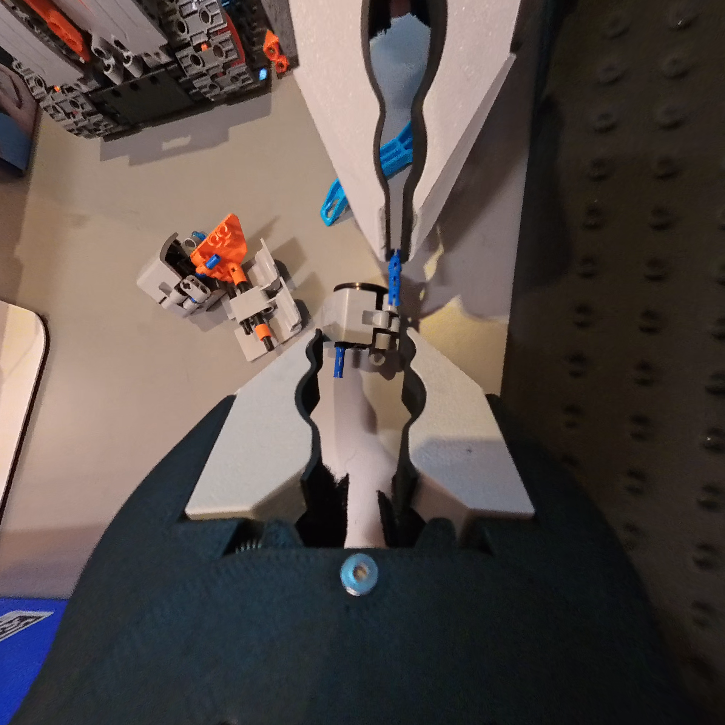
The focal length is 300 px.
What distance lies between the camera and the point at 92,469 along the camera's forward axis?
22.2 centimetres

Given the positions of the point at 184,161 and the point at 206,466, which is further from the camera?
the point at 184,161

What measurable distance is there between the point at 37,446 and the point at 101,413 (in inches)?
2.78

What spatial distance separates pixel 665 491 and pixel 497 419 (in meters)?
0.095

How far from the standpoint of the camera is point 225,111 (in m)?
0.215

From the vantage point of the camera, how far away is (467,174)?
0.168 metres

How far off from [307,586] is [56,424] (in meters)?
0.295

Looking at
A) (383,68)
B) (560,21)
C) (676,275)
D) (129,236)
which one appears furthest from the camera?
(129,236)

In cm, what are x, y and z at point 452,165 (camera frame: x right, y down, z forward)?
(3.0, -6.5, 10.0)

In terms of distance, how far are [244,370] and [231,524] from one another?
147mm

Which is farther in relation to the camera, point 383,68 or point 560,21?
point 383,68

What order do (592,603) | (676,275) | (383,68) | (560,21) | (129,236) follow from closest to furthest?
(592,603) → (676,275) → (560,21) → (383,68) → (129,236)

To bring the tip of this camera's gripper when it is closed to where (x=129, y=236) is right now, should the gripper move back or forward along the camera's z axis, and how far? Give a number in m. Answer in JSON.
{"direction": "forward", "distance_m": 0.079}

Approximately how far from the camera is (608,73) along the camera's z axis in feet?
0.440

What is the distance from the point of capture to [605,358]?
12.7 centimetres

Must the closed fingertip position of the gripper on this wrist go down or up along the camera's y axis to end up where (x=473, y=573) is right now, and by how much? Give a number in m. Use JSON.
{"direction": "down", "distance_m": 0.050}

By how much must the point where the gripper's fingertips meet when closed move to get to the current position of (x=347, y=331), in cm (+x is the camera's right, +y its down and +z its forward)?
(-0.7, 0.2, -1.6)

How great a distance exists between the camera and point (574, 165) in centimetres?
13.6

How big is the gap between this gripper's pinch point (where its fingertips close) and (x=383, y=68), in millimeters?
168

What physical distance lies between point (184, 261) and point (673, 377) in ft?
0.801

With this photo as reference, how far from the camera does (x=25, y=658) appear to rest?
15.3cm

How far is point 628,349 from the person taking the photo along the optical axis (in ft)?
0.411

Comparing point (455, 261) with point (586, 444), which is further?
point (455, 261)

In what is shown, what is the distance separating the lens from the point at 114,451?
21.8 centimetres

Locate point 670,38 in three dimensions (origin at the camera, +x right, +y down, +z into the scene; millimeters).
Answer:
(131, -137, 129)

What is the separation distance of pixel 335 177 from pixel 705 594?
0.259 metres

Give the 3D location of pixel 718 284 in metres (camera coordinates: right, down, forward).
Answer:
(0.139, -0.031, 0.119)
